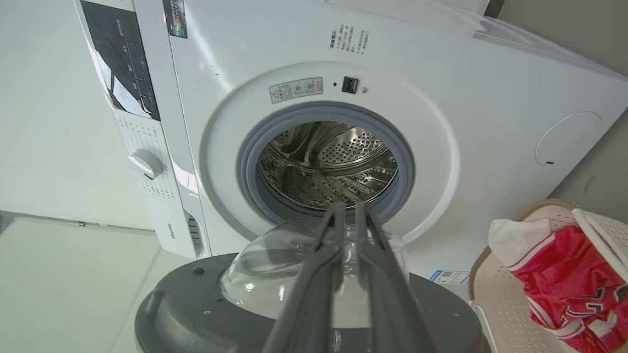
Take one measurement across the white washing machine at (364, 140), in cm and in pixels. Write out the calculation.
True span ≈ 82.6 cm
Edges: (125, 140), (597, 140)
Span in pixels = 597 - 125 = 472 px
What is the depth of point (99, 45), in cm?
35.8
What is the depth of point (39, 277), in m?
1.023
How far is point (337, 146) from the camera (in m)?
0.856
